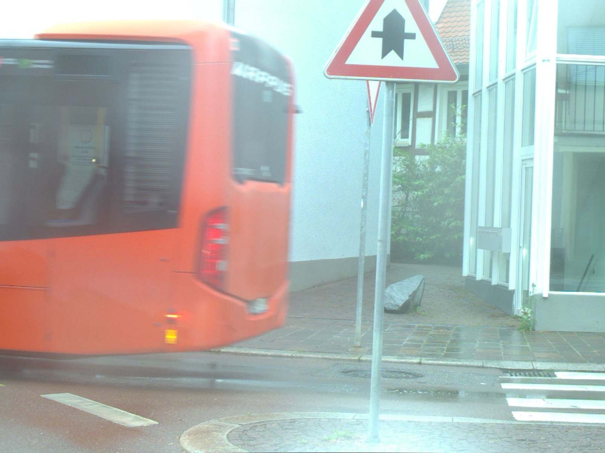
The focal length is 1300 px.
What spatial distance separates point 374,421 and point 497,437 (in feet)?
2.67

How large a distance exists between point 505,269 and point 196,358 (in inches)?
357

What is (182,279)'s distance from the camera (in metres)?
10.3

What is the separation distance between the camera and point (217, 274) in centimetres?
1022

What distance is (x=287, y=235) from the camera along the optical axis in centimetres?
1075

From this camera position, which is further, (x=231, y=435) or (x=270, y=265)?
(x=270, y=265)

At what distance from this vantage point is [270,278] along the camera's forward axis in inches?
409

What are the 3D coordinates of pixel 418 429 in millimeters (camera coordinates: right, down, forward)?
(770, 1349, 8626)

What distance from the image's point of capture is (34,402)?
10134 millimetres

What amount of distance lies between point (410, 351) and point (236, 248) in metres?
4.53

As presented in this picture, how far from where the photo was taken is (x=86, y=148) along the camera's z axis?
34.8ft

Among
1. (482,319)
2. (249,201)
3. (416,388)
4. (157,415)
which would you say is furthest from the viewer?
(482,319)

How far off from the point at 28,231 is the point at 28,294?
2315 mm

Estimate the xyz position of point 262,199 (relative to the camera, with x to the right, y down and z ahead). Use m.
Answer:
(-0.31, -0.21, 10.16)

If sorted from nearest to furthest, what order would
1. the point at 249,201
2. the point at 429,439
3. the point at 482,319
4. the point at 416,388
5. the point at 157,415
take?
the point at 429,439
the point at 157,415
the point at 249,201
the point at 416,388
the point at 482,319

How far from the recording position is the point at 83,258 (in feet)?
34.5

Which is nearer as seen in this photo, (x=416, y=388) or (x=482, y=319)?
(x=416, y=388)

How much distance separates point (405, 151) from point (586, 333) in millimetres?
9199

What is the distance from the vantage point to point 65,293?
34.4 ft

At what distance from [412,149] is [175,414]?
20.5 metres

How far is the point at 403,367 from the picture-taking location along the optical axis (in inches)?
519

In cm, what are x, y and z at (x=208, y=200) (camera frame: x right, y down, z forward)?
(-75, -21, 1038)

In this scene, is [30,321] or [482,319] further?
[482,319]
